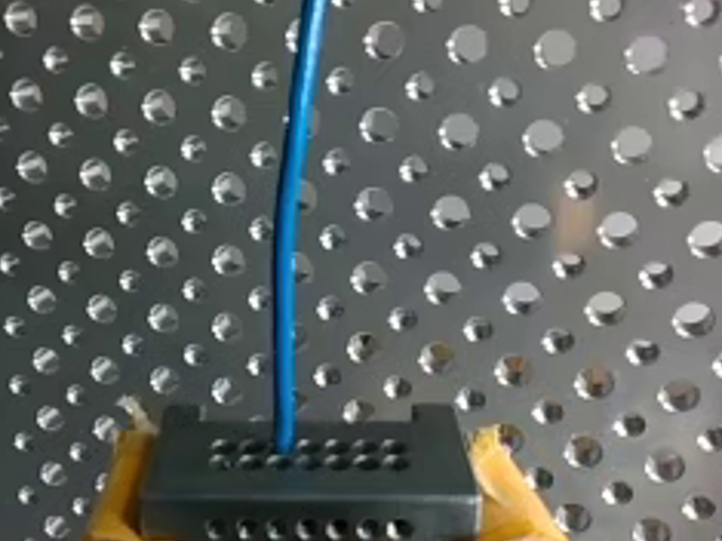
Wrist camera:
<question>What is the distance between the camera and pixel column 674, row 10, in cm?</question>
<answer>21.4</answer>
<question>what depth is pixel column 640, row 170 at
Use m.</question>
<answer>0.225</answer>
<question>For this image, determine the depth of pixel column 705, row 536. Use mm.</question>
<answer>245</answer>
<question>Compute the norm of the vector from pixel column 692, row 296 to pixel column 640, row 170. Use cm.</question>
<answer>3.3</answer>
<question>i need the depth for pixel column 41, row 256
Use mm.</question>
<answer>270</answer>
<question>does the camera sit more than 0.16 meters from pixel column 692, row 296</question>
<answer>Yes.</answer>
